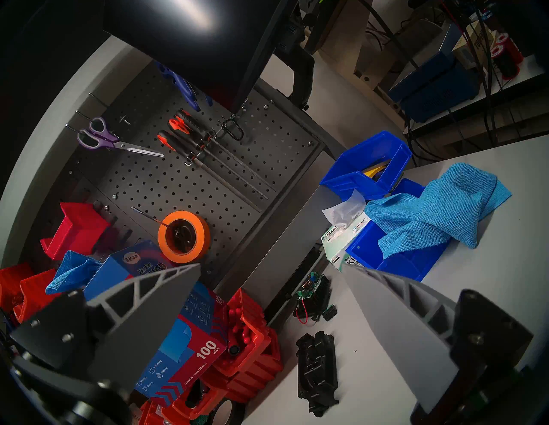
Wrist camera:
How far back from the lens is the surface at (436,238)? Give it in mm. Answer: 247 millimetres
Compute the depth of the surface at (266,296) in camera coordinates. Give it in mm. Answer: 499 millimetres
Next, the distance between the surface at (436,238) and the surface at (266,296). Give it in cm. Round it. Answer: 38 centimetres
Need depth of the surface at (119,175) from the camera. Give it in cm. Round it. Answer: 49 centimetres
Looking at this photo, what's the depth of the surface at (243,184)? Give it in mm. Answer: 518 millimetres
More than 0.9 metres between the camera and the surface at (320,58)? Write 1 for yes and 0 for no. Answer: 0
